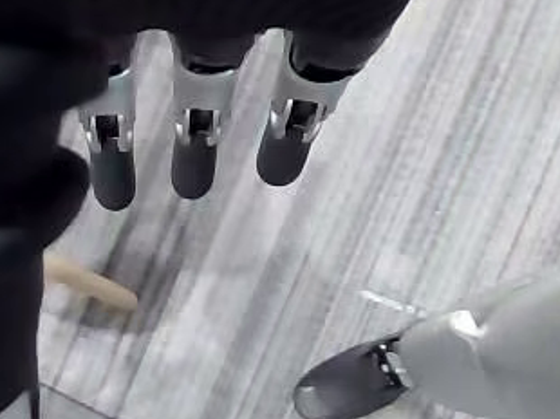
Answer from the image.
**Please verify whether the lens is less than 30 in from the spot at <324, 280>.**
yep

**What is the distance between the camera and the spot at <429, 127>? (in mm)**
approximately 664 mm

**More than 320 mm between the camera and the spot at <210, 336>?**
yep

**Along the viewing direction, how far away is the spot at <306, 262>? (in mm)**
approximately 647 mm

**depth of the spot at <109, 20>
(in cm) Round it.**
approximately 6 cm

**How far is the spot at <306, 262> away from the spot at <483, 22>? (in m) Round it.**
approximately 0.33 m

